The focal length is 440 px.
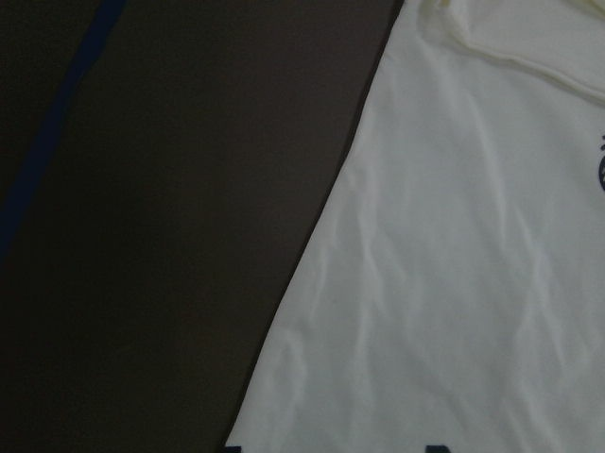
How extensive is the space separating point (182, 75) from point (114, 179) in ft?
0.20

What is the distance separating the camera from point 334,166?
23.2 cm

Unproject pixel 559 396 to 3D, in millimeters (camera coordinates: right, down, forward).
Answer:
(144, 94, 246)

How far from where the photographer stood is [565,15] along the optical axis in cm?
26.9

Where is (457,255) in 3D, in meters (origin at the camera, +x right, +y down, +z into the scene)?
(0.085, 0.014, 0.243)

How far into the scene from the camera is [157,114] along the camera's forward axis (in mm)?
212

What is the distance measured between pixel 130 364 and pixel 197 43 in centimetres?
15.8

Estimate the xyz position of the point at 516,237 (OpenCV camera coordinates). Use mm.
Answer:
(121, 5, 249)

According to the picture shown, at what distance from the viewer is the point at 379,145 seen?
238 millimetres

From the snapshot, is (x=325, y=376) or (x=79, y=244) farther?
(x=325, y=376)

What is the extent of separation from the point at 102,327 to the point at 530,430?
9.00 inches

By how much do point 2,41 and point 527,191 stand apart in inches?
10.99

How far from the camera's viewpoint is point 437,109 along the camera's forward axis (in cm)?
24.6

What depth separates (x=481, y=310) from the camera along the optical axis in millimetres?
242

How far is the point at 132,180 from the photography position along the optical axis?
208mm

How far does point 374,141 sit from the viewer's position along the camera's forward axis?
23.7 centimetres

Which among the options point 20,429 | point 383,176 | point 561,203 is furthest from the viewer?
point 561,203

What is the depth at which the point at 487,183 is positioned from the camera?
0.816 feet

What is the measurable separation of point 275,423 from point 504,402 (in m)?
0.12

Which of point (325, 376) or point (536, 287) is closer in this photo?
point (325, 376)

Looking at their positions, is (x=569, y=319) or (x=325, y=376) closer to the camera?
(x=325, y=376)

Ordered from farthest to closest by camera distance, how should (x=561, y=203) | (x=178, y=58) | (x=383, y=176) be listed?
(x=561, y=203) → (x=383, y=176) → (x=178, y=58)

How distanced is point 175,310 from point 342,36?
0.549 ft
